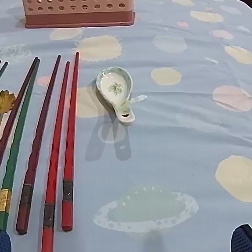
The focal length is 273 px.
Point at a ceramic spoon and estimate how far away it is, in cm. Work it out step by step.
Location: (119, 91)
Edge pixels: (99, 98), (131, 95)
Size in the image = √((131 - 99)² + (98 - 95)²) = 32 px
Physical size ≈ 3.3 cm
Depth = focal length × physical size / size in the image = 273 × 3.3 / 32 = 28.2 cm
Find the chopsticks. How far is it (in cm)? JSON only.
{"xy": [15, 141], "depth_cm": 23.5}
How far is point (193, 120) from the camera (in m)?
0.256
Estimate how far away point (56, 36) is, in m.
0.377
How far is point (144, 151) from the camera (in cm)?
23.1
